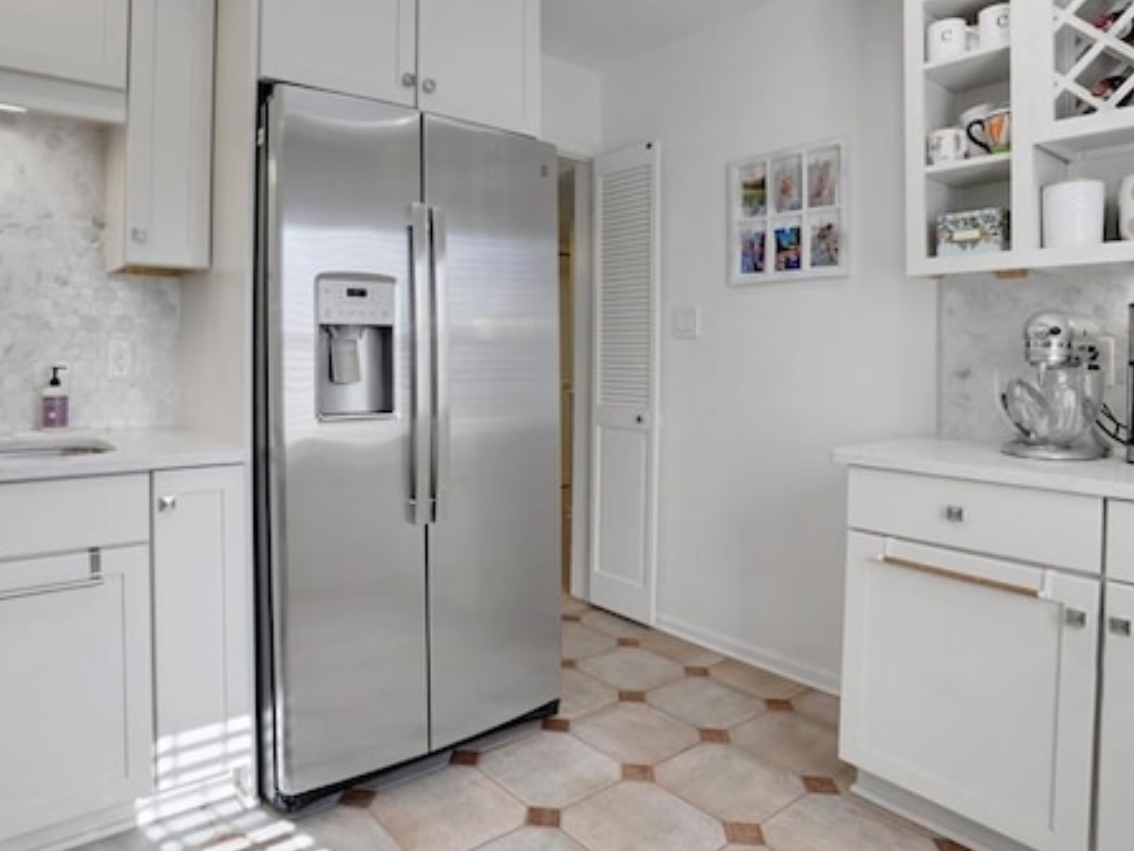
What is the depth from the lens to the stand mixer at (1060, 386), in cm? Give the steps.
Opposite edges: (1054, 313), (1054, 459)
Actual span parallel to the image plane ≈ 37.3 cm
Span in the image = 459 − 313 = 146 px
Focal length ≈ 770 px
Depth = focal length × actual span ÷ span in the image = 770 × 37.3 ÷ 146 = 196.7 cm
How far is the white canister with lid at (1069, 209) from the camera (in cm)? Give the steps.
Opposite edges: (1074, 178), (1074, 247)
Actual span parallel to the image plane ≈ 17.0 cm
Span in the image = 247 − 178 = 69 px
Depth = focal length × actual span ÷ span in the image = 770 × 17.0 ÷ 69 = 189.7 cm
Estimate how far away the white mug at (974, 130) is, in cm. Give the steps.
Opposite edges: (977, 104), (971, 157)
Actual span parallel to the image plane ≈ 14.6 cm
Span in the image = √((977 − 971)² + (157 − 104)²) = 53 px
Depth = focal length × actual span ÷ span in the image = 770 × 14.6 ÷ 53 = 212.1 cm
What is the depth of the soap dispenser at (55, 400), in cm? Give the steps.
Opposite edges: (54, 364), (54, 429)
Actual span parallel to the image plane ≈ 18.9 cm
Span in the image = 429 − 364 = 65 px
Depth = focal length × actual span ÷ span in the image = 770 × 18.9 ÷ 65 = 223.9 cm
